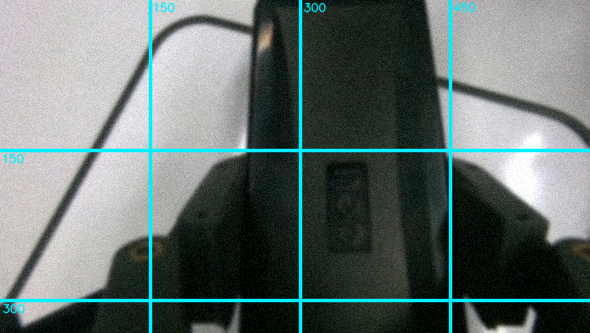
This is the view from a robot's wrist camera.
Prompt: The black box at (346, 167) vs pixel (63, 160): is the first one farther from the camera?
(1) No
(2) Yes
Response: (1)

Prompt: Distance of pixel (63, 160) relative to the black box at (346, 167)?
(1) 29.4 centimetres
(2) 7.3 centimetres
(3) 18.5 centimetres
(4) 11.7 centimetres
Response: (4)

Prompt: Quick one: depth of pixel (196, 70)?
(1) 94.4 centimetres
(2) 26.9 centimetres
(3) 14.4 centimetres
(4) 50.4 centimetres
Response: (3)

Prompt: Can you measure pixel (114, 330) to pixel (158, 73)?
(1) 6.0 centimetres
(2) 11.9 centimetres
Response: (2)

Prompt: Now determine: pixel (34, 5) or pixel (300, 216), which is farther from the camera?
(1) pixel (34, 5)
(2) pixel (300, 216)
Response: (1)

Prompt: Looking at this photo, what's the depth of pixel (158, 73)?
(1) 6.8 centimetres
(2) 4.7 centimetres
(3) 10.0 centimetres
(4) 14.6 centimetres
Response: (4)

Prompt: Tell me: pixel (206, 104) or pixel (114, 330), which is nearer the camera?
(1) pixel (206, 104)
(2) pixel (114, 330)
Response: (2)

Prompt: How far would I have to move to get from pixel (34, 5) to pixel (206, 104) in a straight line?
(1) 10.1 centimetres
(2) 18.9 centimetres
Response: (1)

